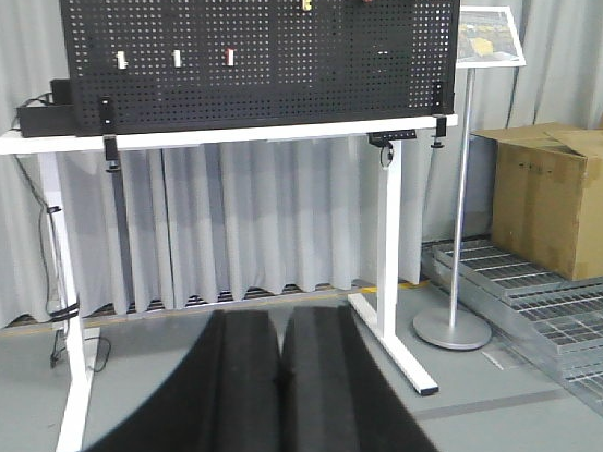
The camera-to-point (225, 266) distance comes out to 2.2 m.
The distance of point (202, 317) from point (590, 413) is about 1.3 m.
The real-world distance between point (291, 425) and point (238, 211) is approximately 2.1 m.
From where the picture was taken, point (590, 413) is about 1.6 m away.
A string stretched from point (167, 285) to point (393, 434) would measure 2.1 m.
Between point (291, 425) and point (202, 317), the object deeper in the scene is point (202, 317).
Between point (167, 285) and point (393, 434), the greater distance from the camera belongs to point (167, 285).
